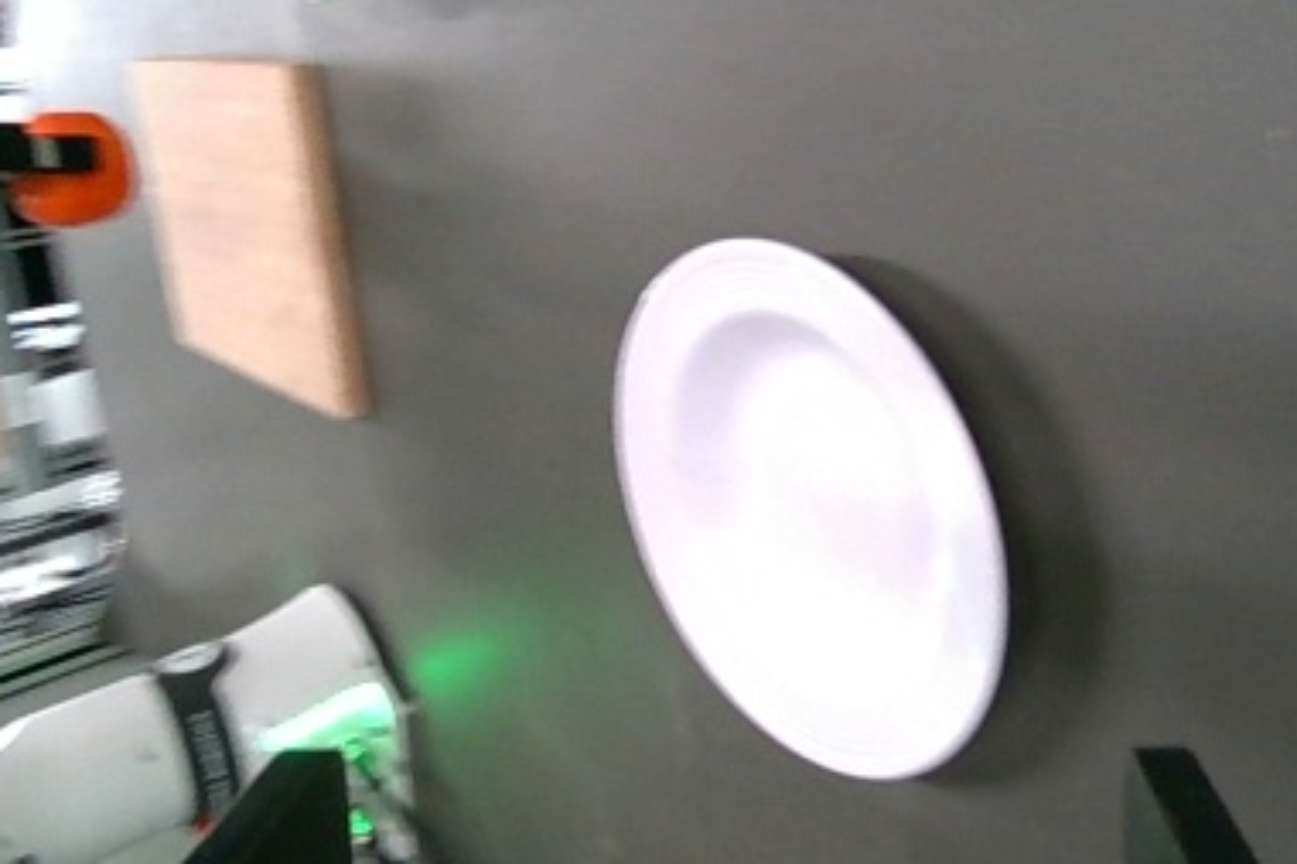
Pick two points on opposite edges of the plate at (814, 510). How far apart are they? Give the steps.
Actual size ~ 21.8 cm
Edges: (686, 257), (941, 767)
Size in the image = sqrt((941 - 686)**2 + (767 - 257)**2) = 570 px
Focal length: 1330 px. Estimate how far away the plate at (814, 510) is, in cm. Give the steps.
Distance = focal length * actual size / size in the image = 1330 * 21.8 / 570 = 50.9 cm
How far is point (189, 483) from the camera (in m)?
1.258
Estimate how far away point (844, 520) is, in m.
0.531
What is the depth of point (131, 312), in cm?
127.6
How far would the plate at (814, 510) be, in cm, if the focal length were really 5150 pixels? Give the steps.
Distance = focal length * actual size / size in the image = 5150 * 21.8 / 570 = 197.0 cm
